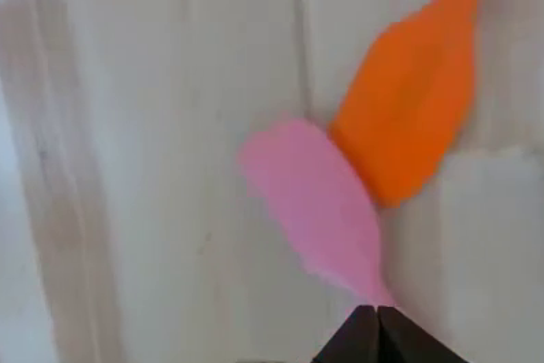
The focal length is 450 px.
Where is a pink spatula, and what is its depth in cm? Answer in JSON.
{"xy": [313, 206], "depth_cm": 16.2}
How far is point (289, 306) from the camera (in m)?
0.175
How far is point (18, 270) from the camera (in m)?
0.202
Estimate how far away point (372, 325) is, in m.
0.090
